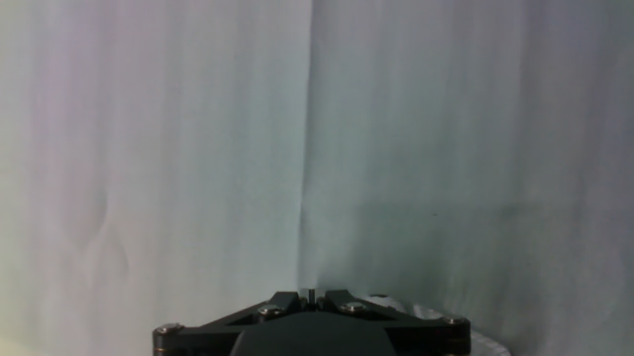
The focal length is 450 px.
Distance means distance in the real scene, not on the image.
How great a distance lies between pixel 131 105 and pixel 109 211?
2.50 inches

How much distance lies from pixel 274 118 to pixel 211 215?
0.221ft

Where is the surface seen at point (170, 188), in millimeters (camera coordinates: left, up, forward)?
(86, -8, 259)

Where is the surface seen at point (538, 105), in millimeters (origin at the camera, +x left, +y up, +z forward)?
(-117, 37, 242)

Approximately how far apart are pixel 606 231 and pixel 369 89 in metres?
0.153

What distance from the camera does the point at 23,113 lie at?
0.260m

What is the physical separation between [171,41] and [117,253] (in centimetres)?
12.8

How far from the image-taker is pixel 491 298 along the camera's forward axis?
256mm

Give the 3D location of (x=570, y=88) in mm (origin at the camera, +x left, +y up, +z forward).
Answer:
(-133, 46, 240)

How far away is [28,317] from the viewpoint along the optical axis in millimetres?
275

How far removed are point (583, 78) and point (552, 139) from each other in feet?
0.117

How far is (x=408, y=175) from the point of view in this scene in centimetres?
25.0

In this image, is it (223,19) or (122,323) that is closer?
(223,19)

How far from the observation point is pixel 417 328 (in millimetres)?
116

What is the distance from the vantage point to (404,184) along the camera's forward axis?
9.86 inches

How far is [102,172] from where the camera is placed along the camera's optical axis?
261 mm

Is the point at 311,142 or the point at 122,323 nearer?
the point at 311,142

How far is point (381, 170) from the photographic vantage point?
25.0 cm

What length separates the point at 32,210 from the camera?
26.6 cm

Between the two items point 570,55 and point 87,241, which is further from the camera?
point 87,241

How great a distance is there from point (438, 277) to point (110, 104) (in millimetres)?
211
